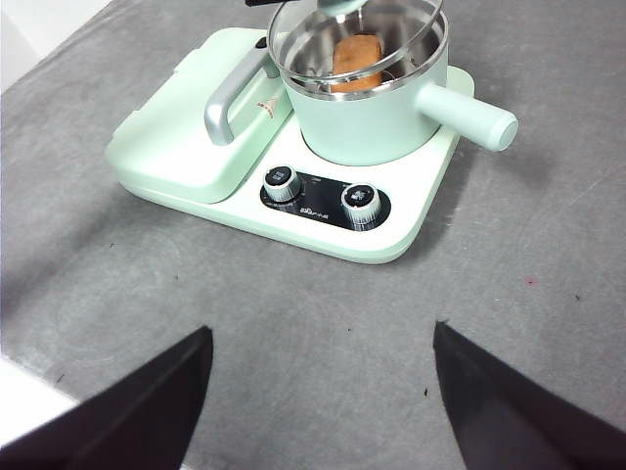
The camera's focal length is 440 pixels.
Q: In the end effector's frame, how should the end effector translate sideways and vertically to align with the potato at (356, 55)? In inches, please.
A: Right: 1.3 inches, then up: 3.1 inches.
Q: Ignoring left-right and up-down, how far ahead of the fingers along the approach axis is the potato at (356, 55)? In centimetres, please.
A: 32.4 centimetres.
